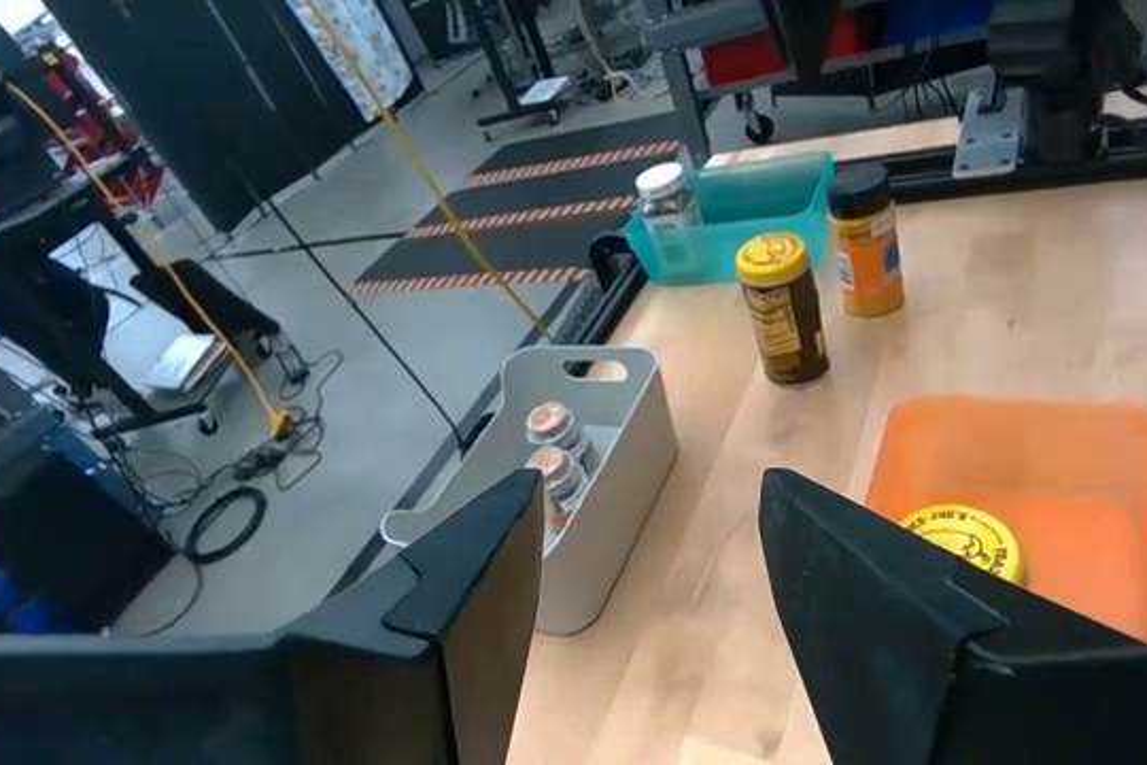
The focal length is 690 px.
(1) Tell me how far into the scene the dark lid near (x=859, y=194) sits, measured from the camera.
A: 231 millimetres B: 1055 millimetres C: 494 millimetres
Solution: C: 494 millimetres
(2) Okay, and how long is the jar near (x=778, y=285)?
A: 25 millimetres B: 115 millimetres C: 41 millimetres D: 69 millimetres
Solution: B: 115 millimetres
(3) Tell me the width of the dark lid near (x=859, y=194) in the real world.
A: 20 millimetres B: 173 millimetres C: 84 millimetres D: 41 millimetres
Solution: D: 41 millimetres
